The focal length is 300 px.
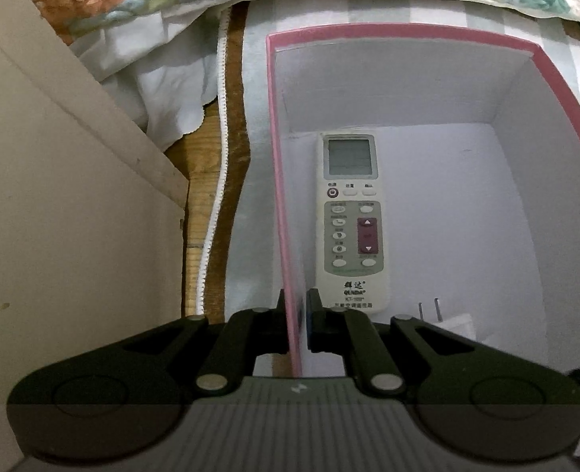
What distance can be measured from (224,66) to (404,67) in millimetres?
156

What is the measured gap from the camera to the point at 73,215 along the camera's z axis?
117 millimetres

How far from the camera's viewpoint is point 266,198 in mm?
232

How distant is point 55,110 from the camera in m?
0.100

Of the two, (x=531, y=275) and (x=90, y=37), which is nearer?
(x=90, y=37)

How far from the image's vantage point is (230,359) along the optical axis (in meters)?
0.070

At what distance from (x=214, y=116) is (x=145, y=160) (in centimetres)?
11.2

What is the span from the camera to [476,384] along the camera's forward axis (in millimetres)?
52

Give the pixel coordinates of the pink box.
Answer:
[283,202]

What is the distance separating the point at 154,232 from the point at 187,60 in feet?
0.504

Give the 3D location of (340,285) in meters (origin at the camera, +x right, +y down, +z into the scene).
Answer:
(0.033, 0.032, 0.191)

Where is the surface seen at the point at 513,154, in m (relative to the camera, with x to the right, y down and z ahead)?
(0.197, -0.071, 0.202)

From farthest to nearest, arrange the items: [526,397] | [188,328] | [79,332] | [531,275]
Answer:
1. [531,275]
2. [79,332]
3. [188,328]
4. [526,397]

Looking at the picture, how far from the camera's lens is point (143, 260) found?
6.99 inches

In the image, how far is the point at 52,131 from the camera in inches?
3.92

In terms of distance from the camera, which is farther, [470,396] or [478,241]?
[478,241]

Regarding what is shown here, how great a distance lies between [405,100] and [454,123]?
0.066 metres

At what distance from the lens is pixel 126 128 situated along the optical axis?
0.527 feet
